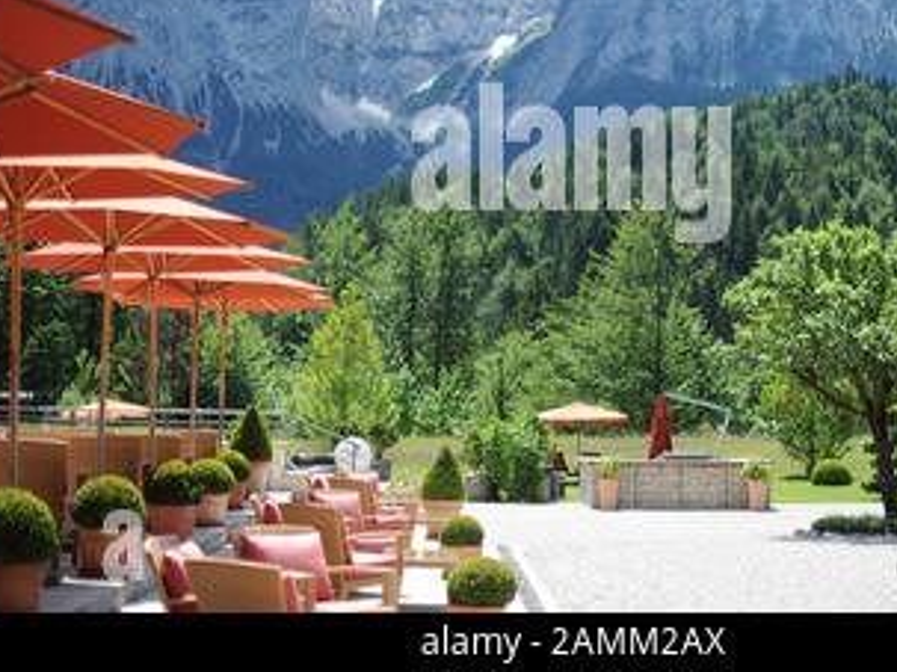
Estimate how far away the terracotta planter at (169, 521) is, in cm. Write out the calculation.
Opposite edges: (146, 521), (197, 521)
Physical size ≈ 39.7 cm
Size in pixels = 197 - 146 = 51 px
Focal length ≈ 1590 px
Depth = focal length × physical size / size in pixels = 1590 × 39.7 / 51 = 1237.7 cm
